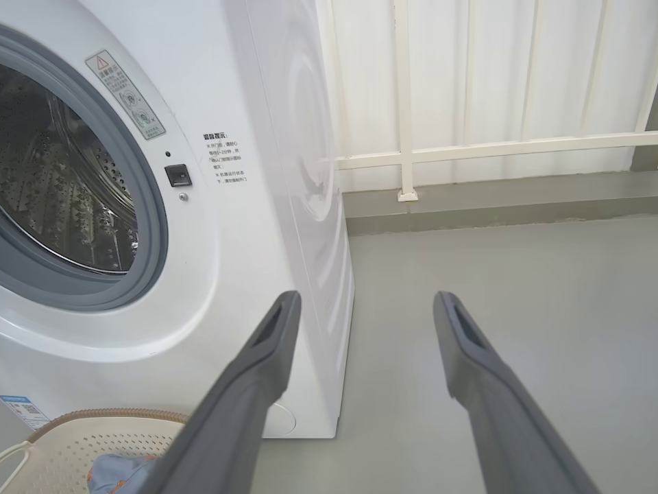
Q: Camera distance of the spot at pixel (588,177), in centimeters? Answer in JSON.
A: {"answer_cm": 107.6}
Q: please estimate depth for the spot at pixel (483,140)
Answer in centimeters. Answer in JSON.
A: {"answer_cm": 103.5}
Q: Find which of the spot at pixel (192,382) and the spot at pixel (249,313) lies farther from the camera. Answer in JSON.
A: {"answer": "spot at pixel (192,382)"}
Q: Where along the depth axis is the spot at pixel (280,77), counting from the camera, in centimeters? Answer in JSON.
A: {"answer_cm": 35.4}
Q: What's the camera depth reading for the spot at pixel (456,477), in centimeters? Answer in JSON.
A: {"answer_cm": 45.9}
Q: What's the depth of the spot at pixel (376,155) in this frame, in centimeters? Answer in JSON.
A: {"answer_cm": 106.6}
